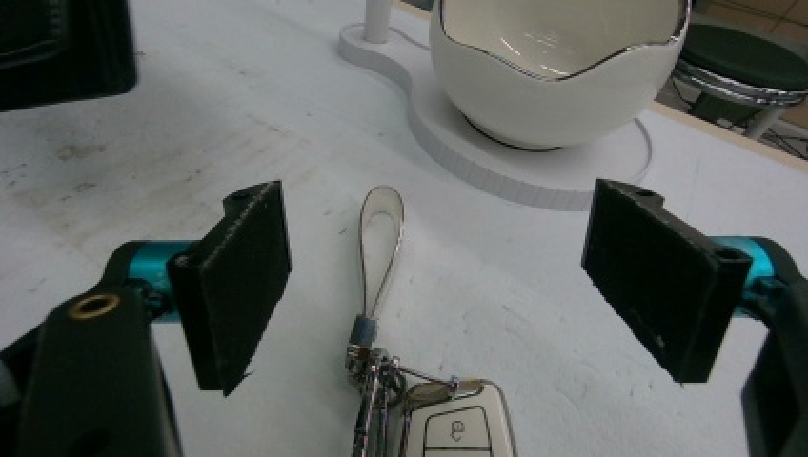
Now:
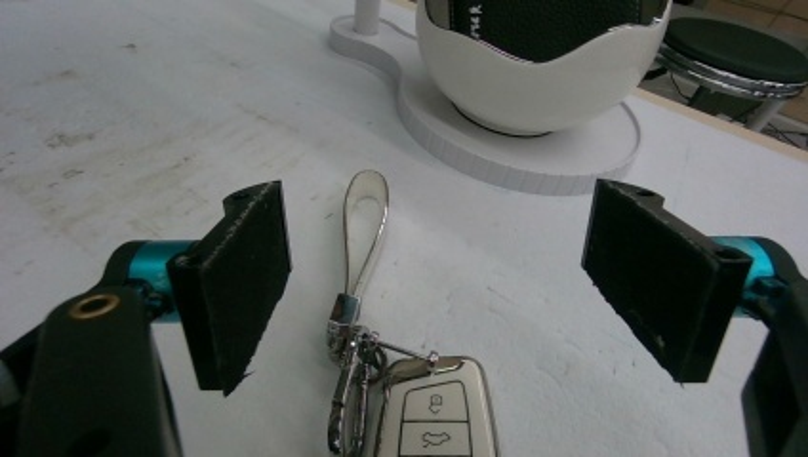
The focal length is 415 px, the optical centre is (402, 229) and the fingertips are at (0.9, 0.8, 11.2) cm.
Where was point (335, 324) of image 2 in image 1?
[354, 346]
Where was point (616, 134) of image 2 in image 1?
[628, 149]
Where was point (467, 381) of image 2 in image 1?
[488, 406]
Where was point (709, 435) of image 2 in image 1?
out of view
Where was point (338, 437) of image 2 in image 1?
out of view
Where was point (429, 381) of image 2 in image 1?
[450, 407]
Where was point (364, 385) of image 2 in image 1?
[384, 410]
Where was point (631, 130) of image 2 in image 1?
[643, 145]
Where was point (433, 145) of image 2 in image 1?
[446, 159]
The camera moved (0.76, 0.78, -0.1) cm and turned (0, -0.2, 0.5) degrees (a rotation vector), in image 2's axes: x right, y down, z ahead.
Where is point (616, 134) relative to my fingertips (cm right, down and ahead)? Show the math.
Match in image 1: (628, 149)
Lens distortion: small
With the camera's turn undone = (628, 149) rotated by (0, 0.2, -0.5) degrees = (629, 147)
Shift in x = 629 - 616 = 13 px
Pixels from centre = 629 - 402 = 227 px
Depth = (focal length · move right - pixels from centre · move ahead) / shift = (415 · 0.76 - 227 · (-0.1)) / 13 = (315.4 - (-22.7)) / 13 = 338.1 / 13 = 26.0 cm
Right of the camera = (x - centre x) · depth / focal length = (616 - 402) · 26.0 / 415 = 13.4 cm
Down from the camera = (y - centre y) · depth / focal length = (134 - 229) · 26.0 / 415 = -6.0 cm
From the fingertips = (right, down, depth) - fingertips = (13.4, -6.0, 26.0) - (0.9, 0.8, 11.2) = (12.5, -6.8, 14.8) cm
Between the fingers? no
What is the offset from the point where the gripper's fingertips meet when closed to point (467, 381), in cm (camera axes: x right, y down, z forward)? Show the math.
Match in image 1: (488, 406)
Lens distortion: small
With the camera's turn undone = (488, 406) rotated by (0, 0.2, -0.5) degrees = (491, 405)
Shift in x = 491 - 467 = 24 px
Pixels from centre = 491 - 402 = 89 px
Depth = (focal length · move right - pixels from centre · move ahead) / shift = (415 · 0.76 - 89 · (-0.1)) / 24 = (315.4 - (-8.9)) / 24 = 324.3 / 24 = 13.5 cm
Right of the camera = (x - centre x) · depth / focal length = (467 - 402) · 13.5 / 415 = 2.1 cm
Down from the camera = (y - centre y) · depth / focal length = (381 - 229) · 13.5 / 415 = 4.9 cm
From the fingertips = (right, down, depth) - fingertips = (2.1, 4.9, 13.5) - (0.9, 0.8, 11.2) = (1.2, 4.1, 2.3) cm
Between the fingers? no
